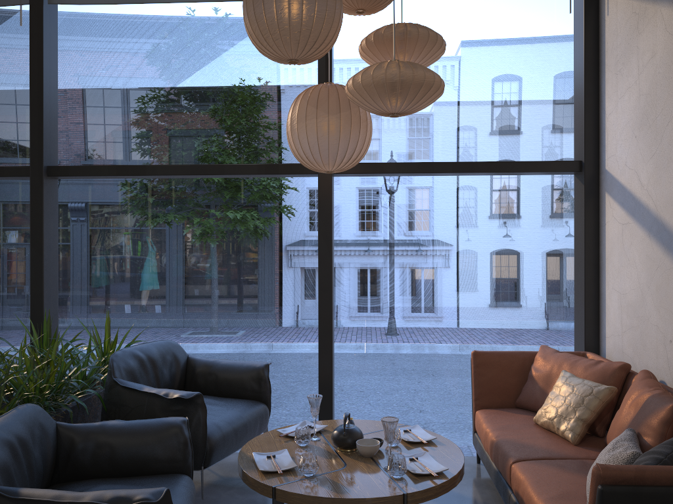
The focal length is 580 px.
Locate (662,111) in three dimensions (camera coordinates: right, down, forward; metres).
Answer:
(1.74, -0.75, 3.11)

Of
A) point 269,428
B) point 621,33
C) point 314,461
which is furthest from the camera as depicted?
point 269,428

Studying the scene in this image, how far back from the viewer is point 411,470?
8.40 feet

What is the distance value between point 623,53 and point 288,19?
88.7 inches

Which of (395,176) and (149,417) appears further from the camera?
(395,176)

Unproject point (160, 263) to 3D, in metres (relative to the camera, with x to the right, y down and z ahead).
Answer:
(-1.30, 0.09, 4.32)

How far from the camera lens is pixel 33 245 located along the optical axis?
13.7 ft

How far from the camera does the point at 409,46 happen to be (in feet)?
9.69

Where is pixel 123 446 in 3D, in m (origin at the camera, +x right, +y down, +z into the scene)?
(-1.00, 0.91, 2.73)

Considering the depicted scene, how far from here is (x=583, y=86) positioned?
13.1 ft

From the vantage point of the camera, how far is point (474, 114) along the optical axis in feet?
13.8

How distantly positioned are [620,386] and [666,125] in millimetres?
1428

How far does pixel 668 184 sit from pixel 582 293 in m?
1.14

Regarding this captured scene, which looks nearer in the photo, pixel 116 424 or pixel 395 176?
pixel 116 424

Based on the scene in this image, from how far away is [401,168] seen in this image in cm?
408

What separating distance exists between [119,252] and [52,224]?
1.69ft

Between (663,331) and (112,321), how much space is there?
3.63 meters

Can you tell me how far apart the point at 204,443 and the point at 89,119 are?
2.62 meters

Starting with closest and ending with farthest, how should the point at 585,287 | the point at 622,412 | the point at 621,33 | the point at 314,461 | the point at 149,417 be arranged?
the point at 314,461 → the point at 622,412 → the point at 149,417 → the point at 621,33 → the point at 585,287

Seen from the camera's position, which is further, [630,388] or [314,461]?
[630,388]

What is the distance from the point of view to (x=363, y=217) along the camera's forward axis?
13.9 ft

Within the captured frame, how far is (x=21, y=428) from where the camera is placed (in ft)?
7.83

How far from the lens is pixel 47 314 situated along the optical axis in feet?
13.8
